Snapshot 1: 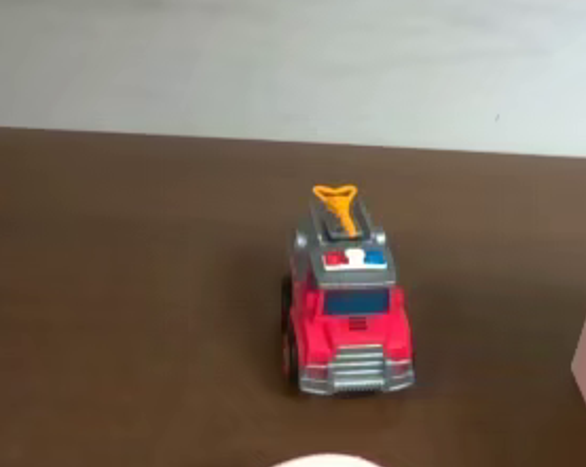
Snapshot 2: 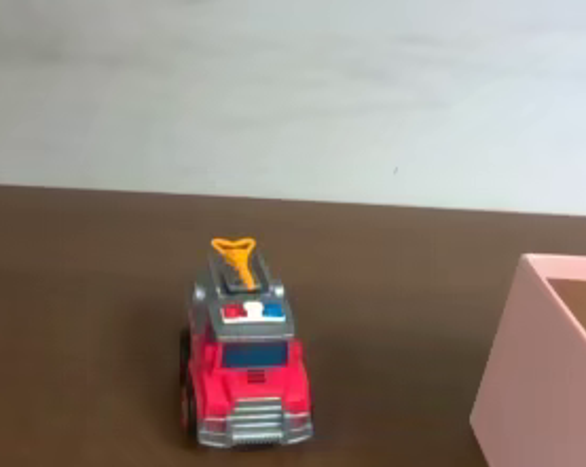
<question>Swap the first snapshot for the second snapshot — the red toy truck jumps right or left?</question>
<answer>left</answer>
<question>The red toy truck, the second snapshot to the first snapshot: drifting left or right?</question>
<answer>right</answer>
